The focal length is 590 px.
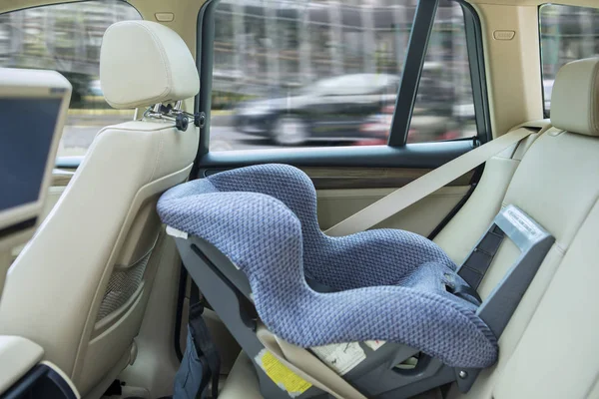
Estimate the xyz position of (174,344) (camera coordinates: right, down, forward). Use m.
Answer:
(-0.45, 0.52, 2.11)

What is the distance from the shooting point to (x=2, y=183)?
62 cm

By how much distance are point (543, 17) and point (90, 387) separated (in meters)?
2.04

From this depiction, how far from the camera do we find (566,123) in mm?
1595

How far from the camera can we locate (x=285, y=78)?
238 centimetres

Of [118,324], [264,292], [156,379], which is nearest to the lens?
[264,292]

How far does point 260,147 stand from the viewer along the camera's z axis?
94.0 inches

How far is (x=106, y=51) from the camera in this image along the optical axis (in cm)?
152

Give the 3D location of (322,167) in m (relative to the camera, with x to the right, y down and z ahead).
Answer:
(0.09, -0.12, 2.24)

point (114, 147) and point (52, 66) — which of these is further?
point (52, 66)

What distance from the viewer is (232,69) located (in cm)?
236

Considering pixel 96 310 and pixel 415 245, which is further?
pixel 415 245

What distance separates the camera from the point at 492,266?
5.38 feet

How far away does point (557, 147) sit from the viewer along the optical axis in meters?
1.66

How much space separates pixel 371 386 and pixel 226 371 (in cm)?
84

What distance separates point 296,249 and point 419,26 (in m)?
1.37

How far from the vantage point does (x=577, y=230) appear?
53.1 inches

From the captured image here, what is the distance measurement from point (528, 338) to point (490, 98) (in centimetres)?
123

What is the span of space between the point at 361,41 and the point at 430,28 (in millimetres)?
271

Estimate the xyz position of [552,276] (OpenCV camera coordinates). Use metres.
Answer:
(0.58, 0.18, 1.35)

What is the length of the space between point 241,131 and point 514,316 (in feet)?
4.48

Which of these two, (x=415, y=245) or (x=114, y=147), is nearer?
(x=114, y=147)

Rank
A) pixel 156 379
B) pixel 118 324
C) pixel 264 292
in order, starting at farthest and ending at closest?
pixel 156 379 → pixel 118 324 → pixel 264 292
